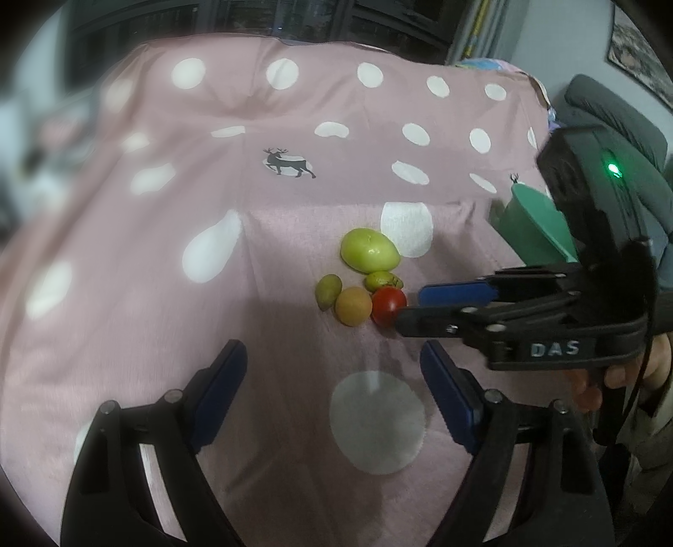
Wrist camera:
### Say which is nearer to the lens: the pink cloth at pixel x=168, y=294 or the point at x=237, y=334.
point at x=237, y=334

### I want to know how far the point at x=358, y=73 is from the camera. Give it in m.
0.441

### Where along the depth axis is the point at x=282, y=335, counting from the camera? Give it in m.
0.152

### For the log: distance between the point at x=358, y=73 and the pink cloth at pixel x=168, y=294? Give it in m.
0.563

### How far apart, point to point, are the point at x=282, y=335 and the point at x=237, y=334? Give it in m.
0.027

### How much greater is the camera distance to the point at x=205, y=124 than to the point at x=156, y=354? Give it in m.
0.242

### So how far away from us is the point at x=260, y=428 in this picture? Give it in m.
0.117

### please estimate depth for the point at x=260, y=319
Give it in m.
0.147

